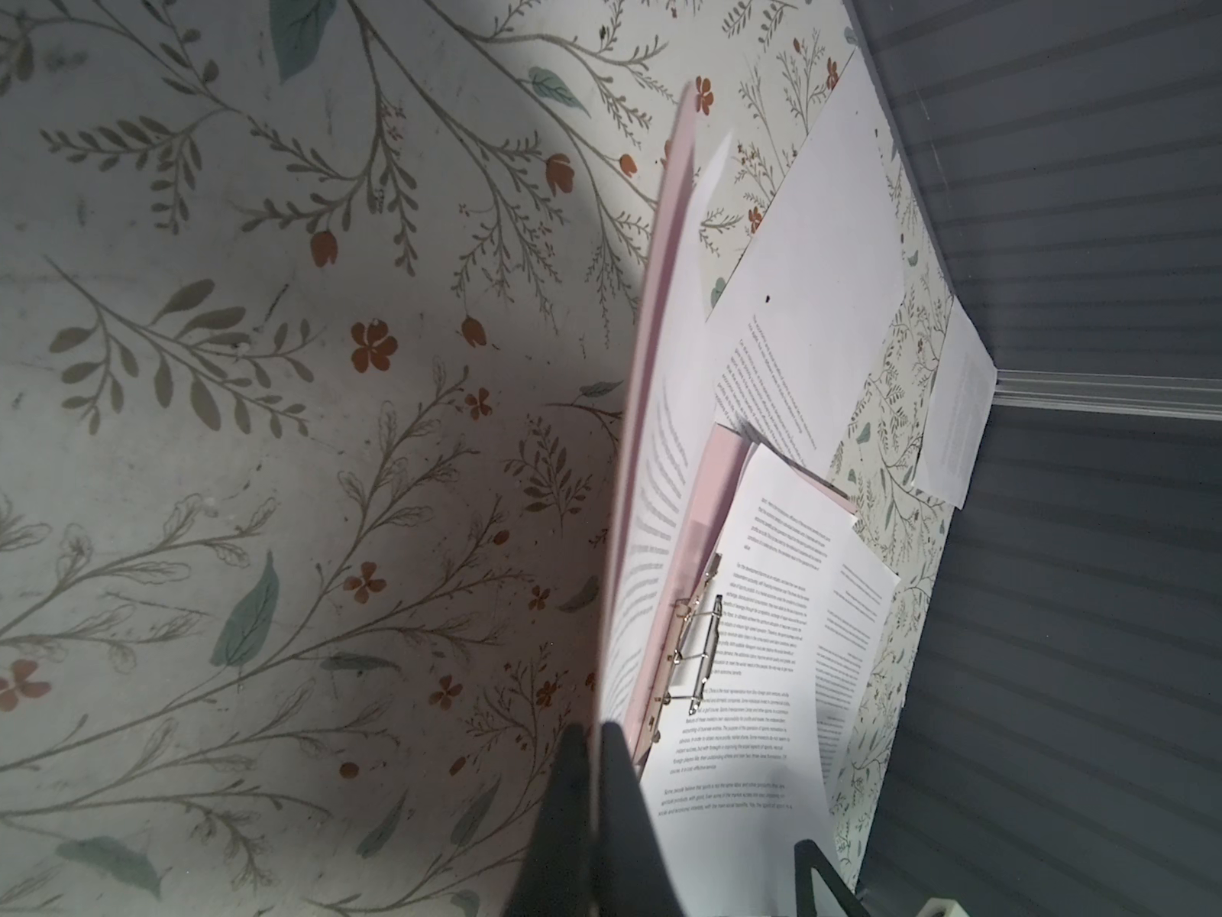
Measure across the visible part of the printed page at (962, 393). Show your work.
Real span ≈ 21.2 cm
Endpoints: (937, 497), (977, 332)
Span in the image = √((977 − 937)² + (497 − 332)²) = 170 px
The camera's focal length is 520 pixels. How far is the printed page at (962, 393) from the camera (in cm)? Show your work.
Depth = focal length × real span ÷ span in the image = 520 × 21.2 ÷ 170 = 64.8 cm
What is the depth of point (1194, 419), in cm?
65.8
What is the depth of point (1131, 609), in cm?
64.7
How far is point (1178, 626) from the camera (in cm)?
61.6
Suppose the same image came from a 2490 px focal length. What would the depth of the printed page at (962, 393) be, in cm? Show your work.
Depth = focal length × real span ÷ span in the image = 2490 × 21.2 ÷ 170 = 310.5 cm
